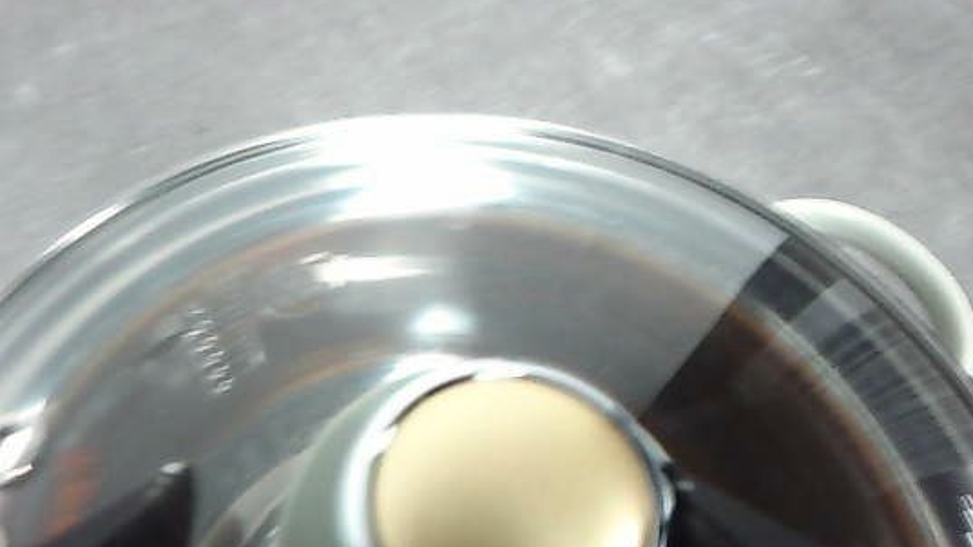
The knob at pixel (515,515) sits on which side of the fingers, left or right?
Right.
